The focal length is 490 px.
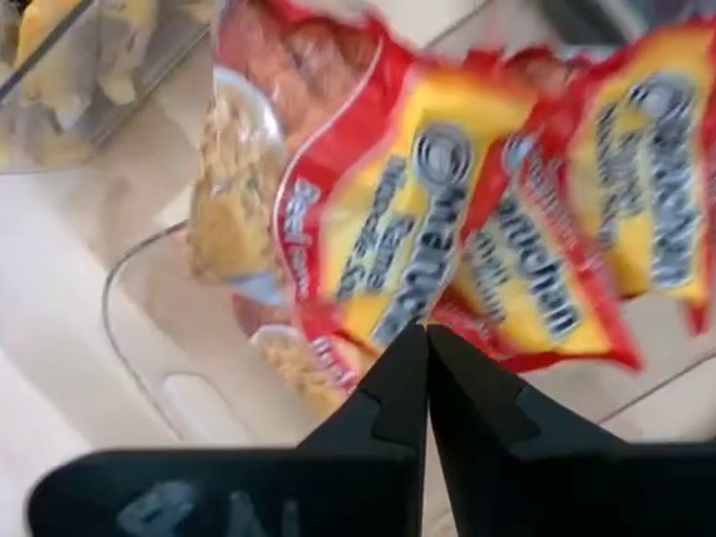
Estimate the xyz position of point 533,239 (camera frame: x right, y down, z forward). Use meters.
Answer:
(0.072, -0.012, 0.195)

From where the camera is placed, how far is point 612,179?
0.667ft

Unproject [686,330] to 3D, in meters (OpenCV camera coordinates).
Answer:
(0.189, 0.036, 0.268)

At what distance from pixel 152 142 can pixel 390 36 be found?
0.652 feet

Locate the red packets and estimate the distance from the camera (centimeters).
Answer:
[501,237], 19.9 centimeters

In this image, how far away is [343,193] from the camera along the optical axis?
0.520 feet

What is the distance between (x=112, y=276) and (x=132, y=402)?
8.1 cm

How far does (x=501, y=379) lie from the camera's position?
0.07 meters

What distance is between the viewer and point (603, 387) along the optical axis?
10.95 inches

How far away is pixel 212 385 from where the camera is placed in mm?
309

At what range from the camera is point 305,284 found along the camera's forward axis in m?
0.18

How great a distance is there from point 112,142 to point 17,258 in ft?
0.32

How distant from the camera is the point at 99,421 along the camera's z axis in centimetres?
32.1

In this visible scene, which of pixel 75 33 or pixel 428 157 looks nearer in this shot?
pixel 428 157

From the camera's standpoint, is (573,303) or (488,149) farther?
(573,303)

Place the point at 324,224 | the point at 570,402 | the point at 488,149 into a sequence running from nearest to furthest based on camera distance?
the point at 488,149
the point at 324,224
the point at 570,402

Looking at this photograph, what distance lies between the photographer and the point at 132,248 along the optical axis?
304 mm

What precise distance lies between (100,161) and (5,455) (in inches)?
8.20
